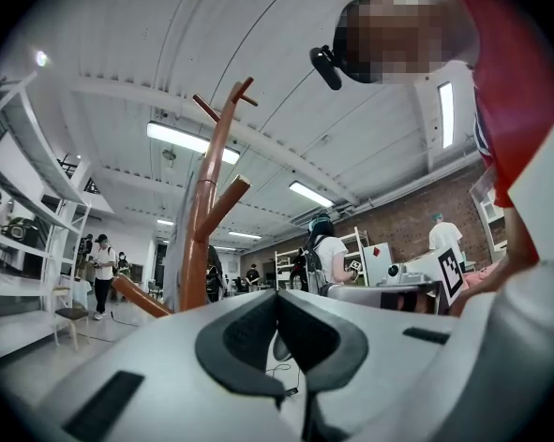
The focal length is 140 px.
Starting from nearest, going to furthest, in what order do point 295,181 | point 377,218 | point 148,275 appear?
1. point 295,181
2. point 377,218
3. point 148,275

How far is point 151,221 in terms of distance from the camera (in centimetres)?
407.4

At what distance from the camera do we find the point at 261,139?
1790 millimetres

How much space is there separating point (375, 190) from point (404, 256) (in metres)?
1.722

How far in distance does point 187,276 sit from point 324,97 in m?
2.040

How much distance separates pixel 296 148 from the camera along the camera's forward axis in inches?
81.42

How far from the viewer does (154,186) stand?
2405 millimetres

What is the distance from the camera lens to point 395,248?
263.9cm

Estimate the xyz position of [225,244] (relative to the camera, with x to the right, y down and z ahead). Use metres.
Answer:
(-2.038, 0.944, 5.350)

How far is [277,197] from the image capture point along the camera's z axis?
337.0 centimetres

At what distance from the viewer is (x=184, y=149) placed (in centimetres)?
185.3

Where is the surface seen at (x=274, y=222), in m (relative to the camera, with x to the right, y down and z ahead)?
(-0.095, 0.047, 4.710)

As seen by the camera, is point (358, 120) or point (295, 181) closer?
point (358, 120)

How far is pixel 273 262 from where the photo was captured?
5218 mm

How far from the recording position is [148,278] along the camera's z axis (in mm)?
4113

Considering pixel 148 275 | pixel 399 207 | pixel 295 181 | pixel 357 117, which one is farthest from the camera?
pixel 148 275

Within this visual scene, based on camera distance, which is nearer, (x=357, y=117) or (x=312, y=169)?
(x=357, y=117)

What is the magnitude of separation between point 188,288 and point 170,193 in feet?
11.233

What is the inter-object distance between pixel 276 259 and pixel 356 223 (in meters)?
2.904

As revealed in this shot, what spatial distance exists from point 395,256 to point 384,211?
1.098 m

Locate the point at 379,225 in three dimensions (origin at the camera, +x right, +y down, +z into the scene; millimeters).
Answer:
(2495, 95, 3020)

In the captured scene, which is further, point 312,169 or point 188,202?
point 312,169

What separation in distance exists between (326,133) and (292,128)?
1.637ft
